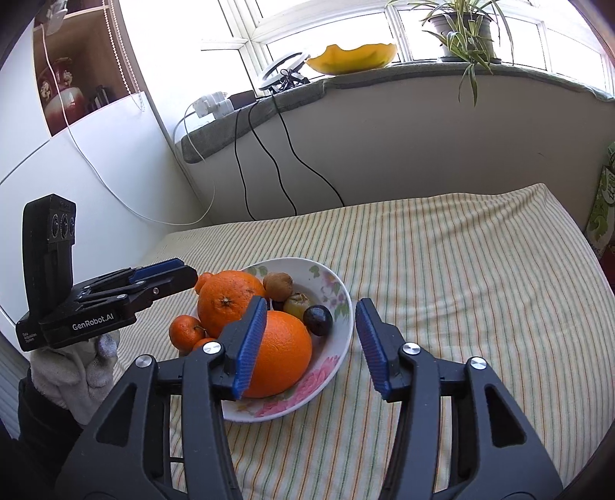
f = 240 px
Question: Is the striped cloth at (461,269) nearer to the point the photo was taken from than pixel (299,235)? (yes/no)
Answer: yes

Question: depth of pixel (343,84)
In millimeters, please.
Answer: 359 mm from the camera.

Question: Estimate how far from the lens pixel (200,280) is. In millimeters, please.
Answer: Its depth is about 241 mm.

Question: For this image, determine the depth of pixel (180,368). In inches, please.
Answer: Its depth is about 2.6 in.

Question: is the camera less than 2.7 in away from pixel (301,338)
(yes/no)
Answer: no

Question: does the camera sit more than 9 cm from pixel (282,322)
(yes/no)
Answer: yes

